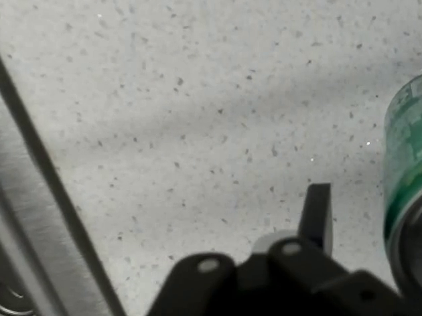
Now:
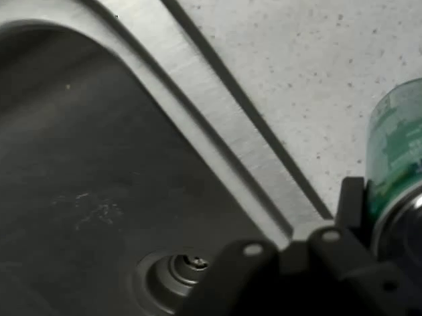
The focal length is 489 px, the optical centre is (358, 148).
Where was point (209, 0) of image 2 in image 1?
[12, 11]
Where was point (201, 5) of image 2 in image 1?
[0, 14]
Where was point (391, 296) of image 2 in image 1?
on the gripper
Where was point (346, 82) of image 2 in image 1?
[172, 161]
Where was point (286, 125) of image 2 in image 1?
[85, 189]
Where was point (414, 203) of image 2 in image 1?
moved
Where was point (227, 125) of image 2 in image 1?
[6, 168]
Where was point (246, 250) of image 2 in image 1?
on the gripper
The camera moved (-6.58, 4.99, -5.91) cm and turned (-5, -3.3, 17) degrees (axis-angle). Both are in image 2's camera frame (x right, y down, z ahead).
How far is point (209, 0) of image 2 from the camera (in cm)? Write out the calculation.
Match in image 1: (12, 11)
Lens distortion: small
Without the rotation = (12, 11) rotated by (5, 3.3, -17) degrees = (16, 73)
Parallax in x = 16 − 209 = -193 px
Pixels from centre = 16 − 358 = -342 px
Depth = (focal length × move right − pixels from centre × move ahead) / parallax = (489 × (-6.58) − (-342) × (-5.91)) / (-193) = (-3217.62 − 2021.22) / (-193) = -5238.84 / (-193) = 27.1 cm
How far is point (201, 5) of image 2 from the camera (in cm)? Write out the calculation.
Match in image 1: (0, 14)
Lens distortion: small
Without the rotation = (0, 14) rotated by (5, 3.3, -17) degrees = (7, 79)
Parallax in x = 7 − 201 = -194 px
Pixels from centre = 7 − 358 = -351 px
Depth = (focal length × move right − pixels from centre × move ahead) / parallax = (489 × (-6.58) − (-351) × (-5.91)) / (-194) = (-3217.62 − 2074.41) / (-194) = -5292.03 / (-194) = 27.3 cm
